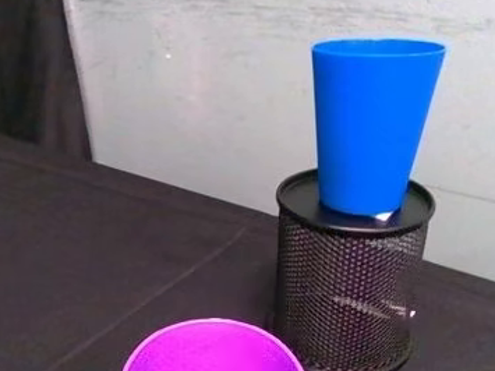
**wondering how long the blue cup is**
9.3 centimeters.

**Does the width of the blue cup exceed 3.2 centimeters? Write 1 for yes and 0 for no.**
1

